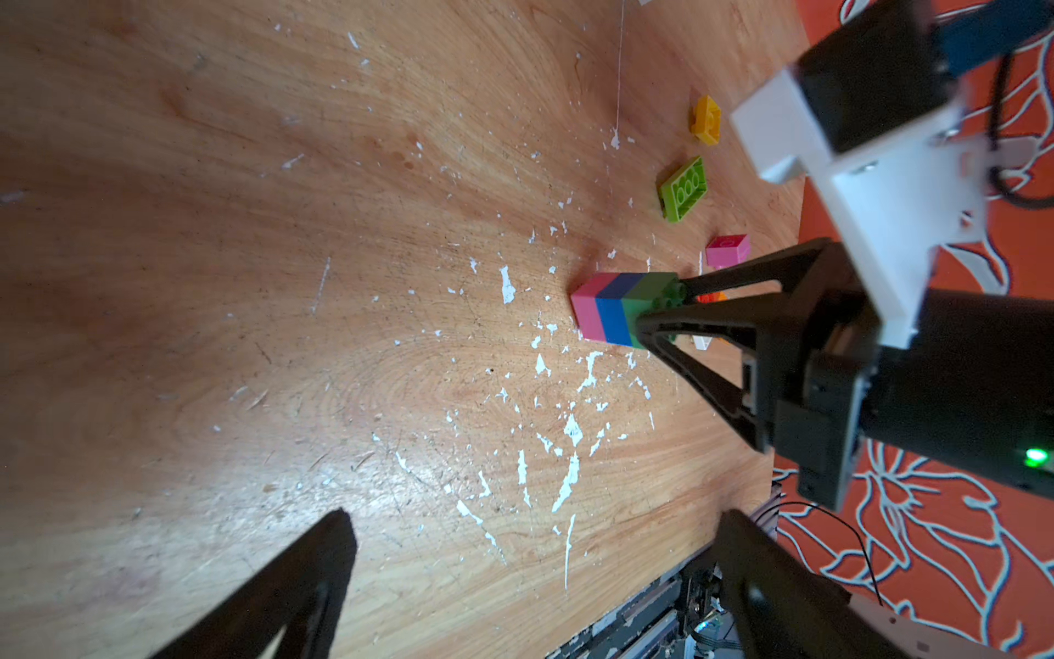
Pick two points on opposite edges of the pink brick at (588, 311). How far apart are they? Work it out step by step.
Actual size ≈ 4.0 cm
Edges: (584, 337), (596, 274)
Apparent size = √((596 − 584)² + (337 − 274)²) = 64 px
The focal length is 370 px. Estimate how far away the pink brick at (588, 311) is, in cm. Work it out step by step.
Depth = focal length × actual size / apparent size = 370 × 4.0 / 64 = 23.1 cm
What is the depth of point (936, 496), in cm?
54.0
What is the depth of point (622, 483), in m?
0.304
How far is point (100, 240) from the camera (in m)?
0.106
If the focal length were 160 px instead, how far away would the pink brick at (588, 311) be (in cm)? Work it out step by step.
Depth = focal length × actual size / apparent size = 160 × 4.0 / 64 = 10.0 cm
